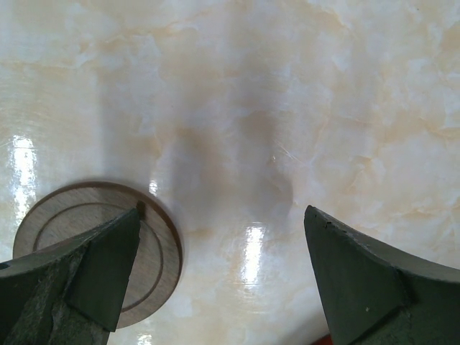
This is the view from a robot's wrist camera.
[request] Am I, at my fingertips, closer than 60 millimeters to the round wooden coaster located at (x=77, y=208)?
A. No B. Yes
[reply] A
